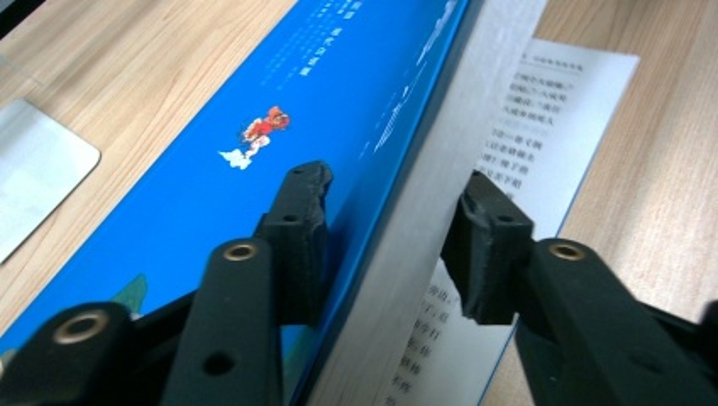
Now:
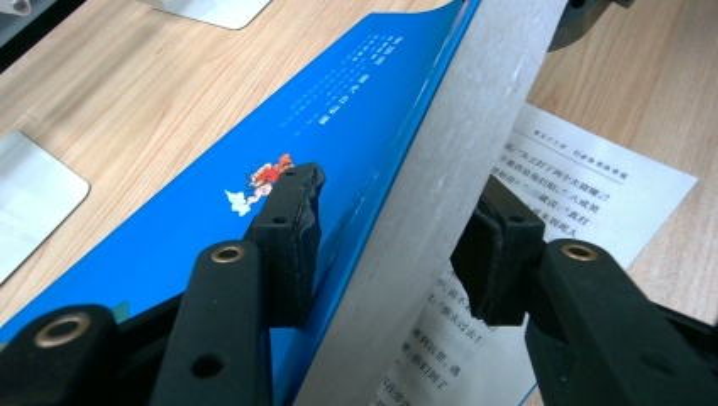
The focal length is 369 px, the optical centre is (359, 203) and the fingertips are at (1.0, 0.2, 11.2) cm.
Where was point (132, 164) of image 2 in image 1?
[144, 132]
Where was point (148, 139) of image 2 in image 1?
[159, 106]
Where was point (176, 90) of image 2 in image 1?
[187, 56]
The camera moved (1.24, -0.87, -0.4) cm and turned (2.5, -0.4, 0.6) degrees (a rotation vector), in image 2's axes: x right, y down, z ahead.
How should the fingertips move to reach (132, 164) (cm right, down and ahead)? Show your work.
In image 1: (144, 132)
Lens distortion: small
Corrected for the turn = (144, 132) rotated by (-2.5, 0.4, -0.6) degrees = (148, 151)
Shift in x = 148 − 132 = 16 px
Pixels from centre = 148 − 359 = -211 px
Depth = (focal length × move right − pixels from centre × move ahead) / shift = (369 × 1.24 − (-211) × (-0.4)) / 16 = (457.56 − 84.4) / 16 = 373.16 / 16 = 23.3 cm
Right of the camera = (x − centre x) × depth / focal length = (132 − 359) × 23.3 / 369 = -14.3 cm
Down from the camera = (y − centre y) × depth / focal length = (164 − 203) × 23.3 / 369 = -2.5 cm
From the fingertips = (right, down, depth) − fingertips = (-14.3, -2.5, 23.3) − (1.0, 0.2, 11.2) = (-15.3, -2.7, 12.1) cm
Would the fingertips close on that exact spot? no
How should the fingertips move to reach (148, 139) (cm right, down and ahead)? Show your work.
In image 1: (159, 106)
Lens distortion: small
Corrected for the turn = (159, 106) rotated by (-2.5, 0.4, -0.6) degrees = (163, 125)
Shift in x = 163 − 148 = 15 px
Pixels from centre = 163 − 359 = -196 px
Depth = (focal length × move right − pixels from centre × move ahead) / shift = (369 × 1.24 − (-196) × (-0.4)) / 15 = (457.56 − 78.4) / 15 = 379.16 / 15 = 25.3 cm
Right of the camera = (x − centre x) × depth / focal length = (148 − 359) × 25.3 / 369 = -14.5 cm
Down from the camera = (y − centre y) × depth / focal length = (139 − 203) × 25.3 / 369 = -4.4 cm
From the fingertips = (right, down, depth) − fingertips = (-14.5, -4.4, 25.3) − (1.0, 0.2, 11.2) = (-15.5, -4.6, 14.1) cm
Would the fingertips close on that exact spot? no
